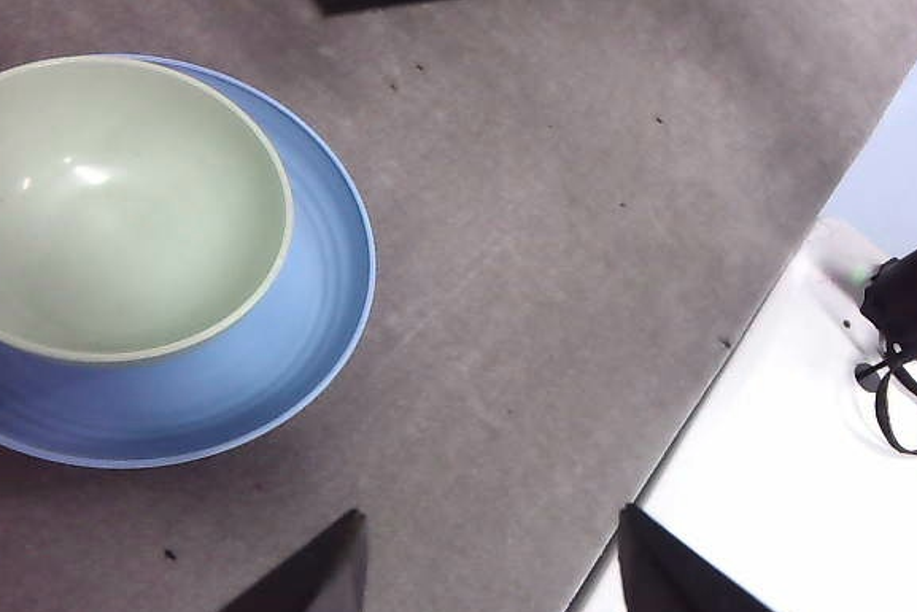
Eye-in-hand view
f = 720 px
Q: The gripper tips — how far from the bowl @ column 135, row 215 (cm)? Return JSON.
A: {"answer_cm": 24.9}
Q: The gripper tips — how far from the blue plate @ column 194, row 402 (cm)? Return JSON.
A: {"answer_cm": 20.6}
